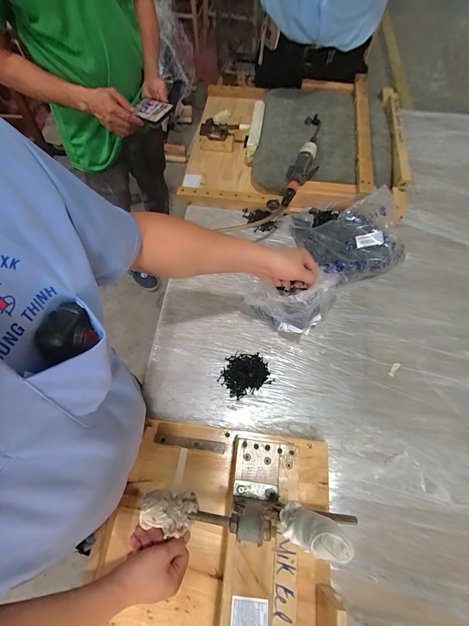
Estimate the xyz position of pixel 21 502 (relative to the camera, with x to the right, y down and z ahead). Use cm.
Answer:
(-17.1, 15.3, 20.4)

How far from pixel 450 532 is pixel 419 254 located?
61.6 centimetres

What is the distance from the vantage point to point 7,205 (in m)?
0.190

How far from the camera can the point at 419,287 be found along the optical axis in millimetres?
724

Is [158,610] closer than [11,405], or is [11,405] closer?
[11,405]

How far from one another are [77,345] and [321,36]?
1120mm

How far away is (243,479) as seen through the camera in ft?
1.390

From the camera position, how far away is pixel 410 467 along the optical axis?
0.526 meters

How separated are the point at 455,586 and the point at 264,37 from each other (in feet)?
4.705

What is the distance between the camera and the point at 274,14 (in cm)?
96.8

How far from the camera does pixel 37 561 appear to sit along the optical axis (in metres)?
0.244

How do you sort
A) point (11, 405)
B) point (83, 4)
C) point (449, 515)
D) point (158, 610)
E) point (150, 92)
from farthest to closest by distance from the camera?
1. point (150, 92)
2. point (83, 4)
3. point (449, 515)
4. point (158, 610)
5. point (11, 405)

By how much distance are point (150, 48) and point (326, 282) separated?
3.041ft

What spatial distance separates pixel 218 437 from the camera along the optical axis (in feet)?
1.729

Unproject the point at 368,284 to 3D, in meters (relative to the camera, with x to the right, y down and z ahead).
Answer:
(0.332, -0.066, 0.728)

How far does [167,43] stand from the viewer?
2.016 meters

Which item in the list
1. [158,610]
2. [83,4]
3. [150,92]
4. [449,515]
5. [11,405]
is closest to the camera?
[11,405]

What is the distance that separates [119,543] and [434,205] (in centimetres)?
112.2

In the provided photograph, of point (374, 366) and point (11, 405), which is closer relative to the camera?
point (11, 405)

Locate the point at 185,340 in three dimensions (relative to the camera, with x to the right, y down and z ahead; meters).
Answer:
(-0.118, 0.067, 0.638)

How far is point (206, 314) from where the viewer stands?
0.673 m

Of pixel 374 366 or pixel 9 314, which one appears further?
pixel 374 366

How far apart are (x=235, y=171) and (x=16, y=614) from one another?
1048 millimetres
